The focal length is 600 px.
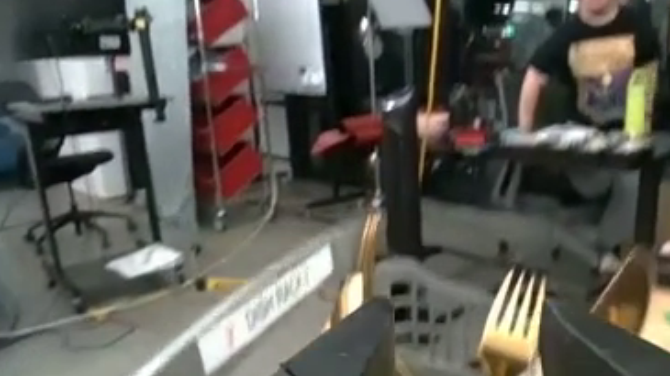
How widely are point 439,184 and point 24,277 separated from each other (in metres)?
2.509

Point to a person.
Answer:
[604, 44]

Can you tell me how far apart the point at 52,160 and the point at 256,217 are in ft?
5.119

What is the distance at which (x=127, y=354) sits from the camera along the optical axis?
2563 mm

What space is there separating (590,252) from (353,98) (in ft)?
6.907

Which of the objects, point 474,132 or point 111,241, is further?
point 111,241

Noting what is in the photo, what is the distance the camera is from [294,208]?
463.3 centimetres

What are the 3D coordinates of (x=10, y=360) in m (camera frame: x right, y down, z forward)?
(-1.359, 0.732, 2.608)

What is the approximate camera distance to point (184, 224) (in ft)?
12.966

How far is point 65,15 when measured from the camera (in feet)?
9.361

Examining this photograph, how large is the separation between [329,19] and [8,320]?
2839 mm

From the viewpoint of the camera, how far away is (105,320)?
2938mm

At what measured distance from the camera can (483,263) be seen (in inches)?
131.30

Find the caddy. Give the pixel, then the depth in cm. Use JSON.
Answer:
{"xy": [428, 285], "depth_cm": 34.9}

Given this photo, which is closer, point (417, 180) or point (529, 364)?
point (529, 364)

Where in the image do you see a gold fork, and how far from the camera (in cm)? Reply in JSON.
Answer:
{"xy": [507, 334], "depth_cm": 28.8}

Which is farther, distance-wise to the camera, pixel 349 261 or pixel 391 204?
pixel 391 204

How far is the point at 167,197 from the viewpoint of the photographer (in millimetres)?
3876

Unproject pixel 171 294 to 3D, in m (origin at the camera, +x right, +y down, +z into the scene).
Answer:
(-0.853, 0.568, 3.223)

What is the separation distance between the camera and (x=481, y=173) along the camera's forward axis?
12.133 feet
